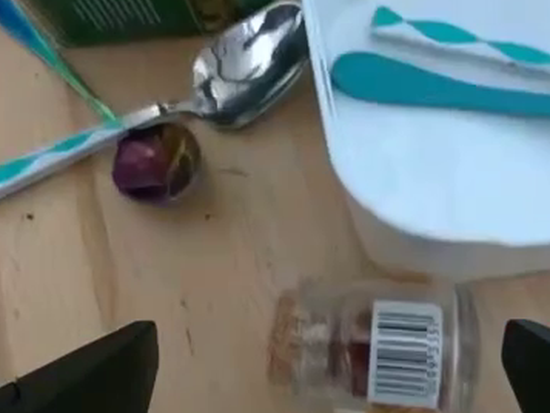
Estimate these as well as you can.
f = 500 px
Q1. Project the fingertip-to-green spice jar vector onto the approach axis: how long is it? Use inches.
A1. 4.9in.

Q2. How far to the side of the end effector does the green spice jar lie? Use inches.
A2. 3.3in left.

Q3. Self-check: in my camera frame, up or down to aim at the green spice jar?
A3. Up.

